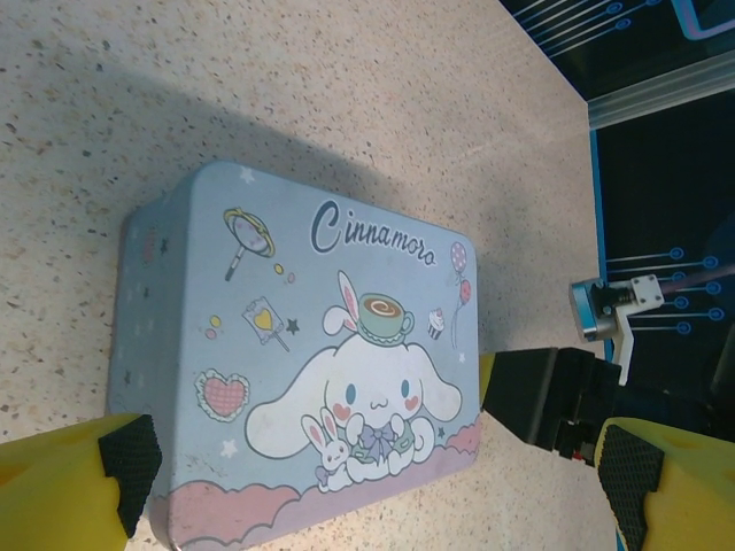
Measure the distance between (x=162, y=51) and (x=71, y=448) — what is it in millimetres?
206

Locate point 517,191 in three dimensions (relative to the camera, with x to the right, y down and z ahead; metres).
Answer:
(0.165, -0.092, 0.492)

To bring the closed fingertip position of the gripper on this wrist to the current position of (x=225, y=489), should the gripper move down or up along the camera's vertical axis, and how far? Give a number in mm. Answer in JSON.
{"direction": "down", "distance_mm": 34}

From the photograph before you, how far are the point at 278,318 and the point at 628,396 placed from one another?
0.242 m

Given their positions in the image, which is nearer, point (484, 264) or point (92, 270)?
point (92, 270)

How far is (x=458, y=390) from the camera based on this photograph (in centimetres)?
23.8

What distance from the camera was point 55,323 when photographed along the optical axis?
0.175 meters

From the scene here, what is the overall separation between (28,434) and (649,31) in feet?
2.507

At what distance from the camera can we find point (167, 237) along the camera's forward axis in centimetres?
15.3

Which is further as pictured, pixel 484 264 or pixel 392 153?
pixel 484 264

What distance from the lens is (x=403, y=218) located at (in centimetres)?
21.8

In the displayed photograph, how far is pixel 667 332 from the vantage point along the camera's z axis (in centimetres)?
65.7

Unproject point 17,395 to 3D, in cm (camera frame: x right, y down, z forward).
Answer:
(-13.0, 4.5, 16.4)

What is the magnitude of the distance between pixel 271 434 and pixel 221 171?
0.300 feet

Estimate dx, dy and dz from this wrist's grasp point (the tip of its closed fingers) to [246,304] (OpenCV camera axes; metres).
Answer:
(-0.042, -0.024, 0.059)

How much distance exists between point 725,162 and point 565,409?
0.592 m

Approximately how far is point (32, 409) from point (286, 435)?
0.322 feet

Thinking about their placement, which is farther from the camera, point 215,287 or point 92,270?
point 92,270

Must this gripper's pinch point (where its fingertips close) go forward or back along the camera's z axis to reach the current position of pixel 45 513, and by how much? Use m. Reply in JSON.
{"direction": "back", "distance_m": 0.028}

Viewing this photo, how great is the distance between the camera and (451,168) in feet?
1.305

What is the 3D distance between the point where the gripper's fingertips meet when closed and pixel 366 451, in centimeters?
10.1

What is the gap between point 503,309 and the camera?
43.9 centimetres

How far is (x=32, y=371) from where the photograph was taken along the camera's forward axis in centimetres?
16.8

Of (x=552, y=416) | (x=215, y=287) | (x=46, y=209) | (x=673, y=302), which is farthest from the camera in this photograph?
(x=673, y=302)

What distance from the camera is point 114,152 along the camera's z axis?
19.7cm

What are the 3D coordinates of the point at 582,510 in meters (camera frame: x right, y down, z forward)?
(0.259, 0.284, 0.533)

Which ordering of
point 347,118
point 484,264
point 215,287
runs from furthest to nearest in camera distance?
point 484,264, point 347,118, point 215,287
